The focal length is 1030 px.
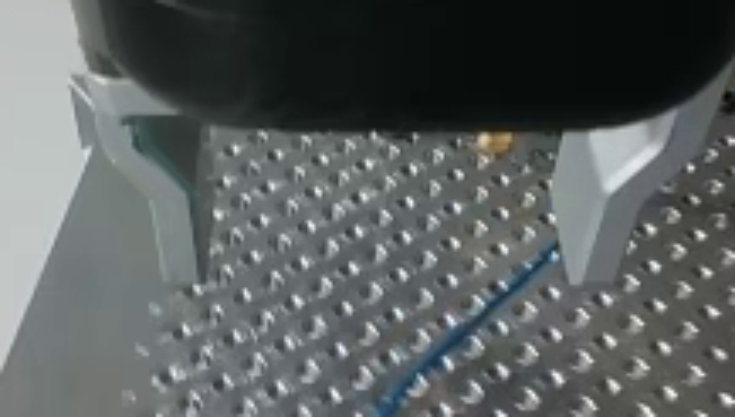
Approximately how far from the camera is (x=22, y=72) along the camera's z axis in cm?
152.4

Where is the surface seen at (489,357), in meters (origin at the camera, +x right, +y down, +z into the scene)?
(0.046, 0.056, 0.392)

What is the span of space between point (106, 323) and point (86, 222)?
54mm

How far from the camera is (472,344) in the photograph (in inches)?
15.60

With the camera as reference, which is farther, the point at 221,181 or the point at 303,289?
the point at 221,181

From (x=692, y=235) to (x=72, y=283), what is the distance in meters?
0.257

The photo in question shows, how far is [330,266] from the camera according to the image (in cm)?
41.8

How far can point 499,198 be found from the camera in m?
0.448

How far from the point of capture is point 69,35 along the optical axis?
158.4 cm

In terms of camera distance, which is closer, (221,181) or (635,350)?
(635,350)

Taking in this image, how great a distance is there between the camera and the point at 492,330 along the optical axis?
405 mm

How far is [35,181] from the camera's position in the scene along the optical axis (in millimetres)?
1384

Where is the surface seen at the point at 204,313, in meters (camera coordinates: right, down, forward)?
(-0.064, 0.041, 0.401)

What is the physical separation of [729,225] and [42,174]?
3.679 ft

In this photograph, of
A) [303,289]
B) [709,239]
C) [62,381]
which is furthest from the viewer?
[709,239]

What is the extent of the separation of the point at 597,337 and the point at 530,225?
6.0cm

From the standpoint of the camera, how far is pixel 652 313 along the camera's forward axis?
41.0 cm
